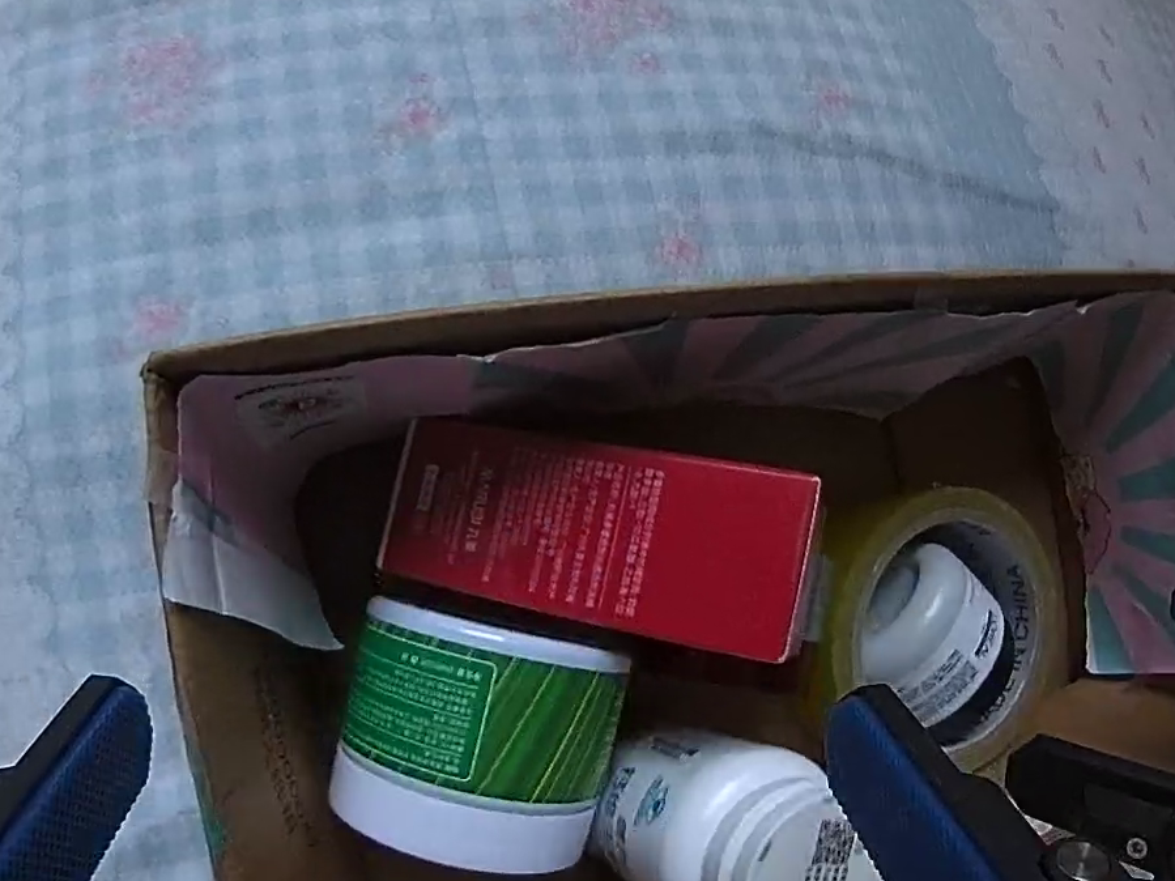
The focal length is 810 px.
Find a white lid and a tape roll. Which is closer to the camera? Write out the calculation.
White lid: at (459, 629), depth ≈ 17.3 cm
Tape roll: at (996, 540), depth ≈ 22.7 cm
Compare the depths: 17.3 < 22.7
Closer: white lid
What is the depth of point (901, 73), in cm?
28.6
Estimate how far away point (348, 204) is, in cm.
24.8
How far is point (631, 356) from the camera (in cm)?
18.2
